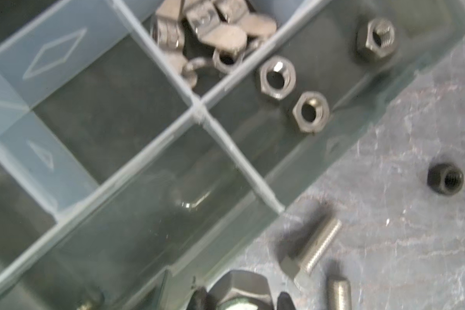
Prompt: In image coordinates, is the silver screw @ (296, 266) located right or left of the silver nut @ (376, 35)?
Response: left

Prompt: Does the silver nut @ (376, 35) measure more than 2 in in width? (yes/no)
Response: no

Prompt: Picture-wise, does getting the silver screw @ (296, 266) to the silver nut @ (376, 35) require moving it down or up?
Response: up

